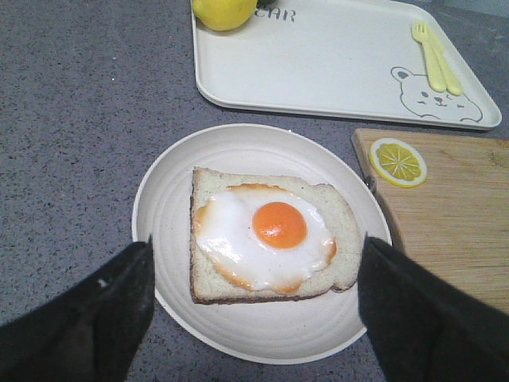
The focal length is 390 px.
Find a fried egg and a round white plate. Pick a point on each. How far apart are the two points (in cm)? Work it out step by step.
Fried egg: at (266, 238), depth: about 28.5 cm
Round white plate: at (281, 333), depth: about 26.8 cm
Gap across the image: about 6.3 cm
Depth gap = 28.5 - 26.8 = 1.7 cm
Straight-line distance = sqrt(gap across the image^2 + depth gap^2) = sqrt(6.3^2 + 1.7^2) = 6.5 cm
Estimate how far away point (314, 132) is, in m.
0.407
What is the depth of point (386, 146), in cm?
39.0
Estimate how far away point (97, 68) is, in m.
0.386
